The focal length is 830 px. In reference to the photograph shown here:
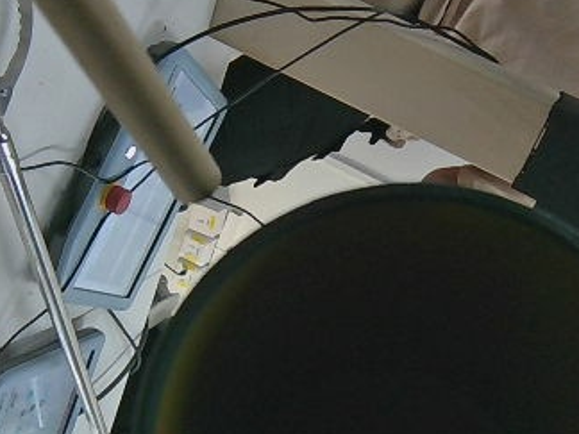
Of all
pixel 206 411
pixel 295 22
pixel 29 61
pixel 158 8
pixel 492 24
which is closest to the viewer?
pixel 206 411

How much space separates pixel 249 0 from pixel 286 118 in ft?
0.818

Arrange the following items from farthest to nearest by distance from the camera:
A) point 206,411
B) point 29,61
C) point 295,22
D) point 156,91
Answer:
point 295,22
point 29,61
point 206,411
point 156,91

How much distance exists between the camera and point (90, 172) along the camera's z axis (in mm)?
864

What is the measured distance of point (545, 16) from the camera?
4.486ft

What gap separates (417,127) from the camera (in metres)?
0.950

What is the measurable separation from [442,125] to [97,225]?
0.392 meters

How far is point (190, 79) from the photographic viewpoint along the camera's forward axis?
95.3 cm

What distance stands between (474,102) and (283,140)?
0.379m

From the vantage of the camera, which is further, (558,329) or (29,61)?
(29,61)

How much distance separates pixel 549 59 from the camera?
1.374 m

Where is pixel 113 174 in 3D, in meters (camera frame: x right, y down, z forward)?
(-0.181, -0.043, 0.878)

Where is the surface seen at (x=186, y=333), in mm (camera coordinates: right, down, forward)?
(-16, 19, 133)

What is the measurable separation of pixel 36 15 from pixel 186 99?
281 mm

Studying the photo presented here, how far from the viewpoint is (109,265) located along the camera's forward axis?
0.967 m

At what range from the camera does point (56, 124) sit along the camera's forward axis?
0.803 m

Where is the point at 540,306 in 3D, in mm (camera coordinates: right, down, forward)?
(48, 17, 156)

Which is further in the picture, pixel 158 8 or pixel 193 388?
pixel 158 8

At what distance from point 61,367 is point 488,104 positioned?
57.2cm

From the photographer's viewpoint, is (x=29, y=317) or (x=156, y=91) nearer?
(x=156, y=91)

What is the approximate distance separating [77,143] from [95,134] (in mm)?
30

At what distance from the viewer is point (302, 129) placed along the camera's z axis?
1.252 metres

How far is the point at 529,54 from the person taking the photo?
1380 mm
